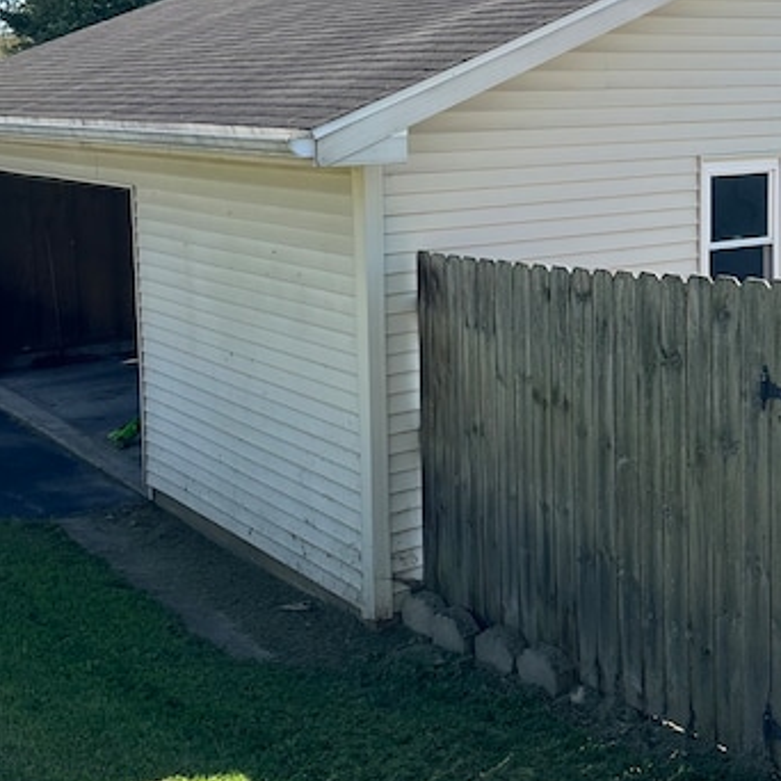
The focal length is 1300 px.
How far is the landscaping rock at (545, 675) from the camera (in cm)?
603.1
